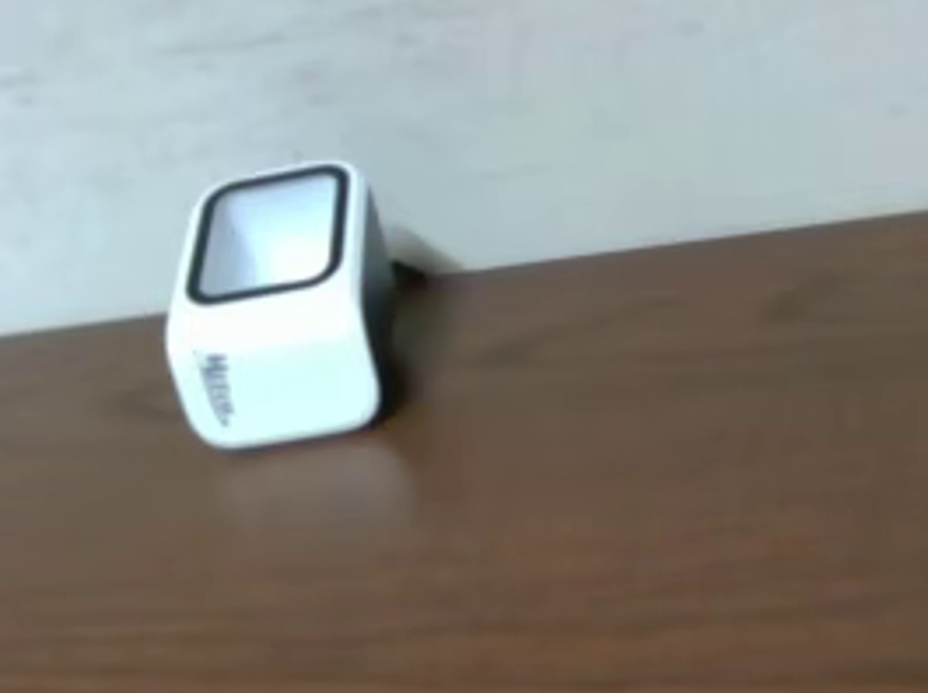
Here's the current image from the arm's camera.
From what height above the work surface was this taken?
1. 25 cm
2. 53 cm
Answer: 1
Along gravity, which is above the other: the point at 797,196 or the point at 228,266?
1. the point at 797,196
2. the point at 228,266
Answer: 2
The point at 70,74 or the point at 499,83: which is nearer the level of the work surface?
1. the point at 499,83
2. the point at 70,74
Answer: 1
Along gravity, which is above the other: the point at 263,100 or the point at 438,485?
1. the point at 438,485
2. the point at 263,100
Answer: 2
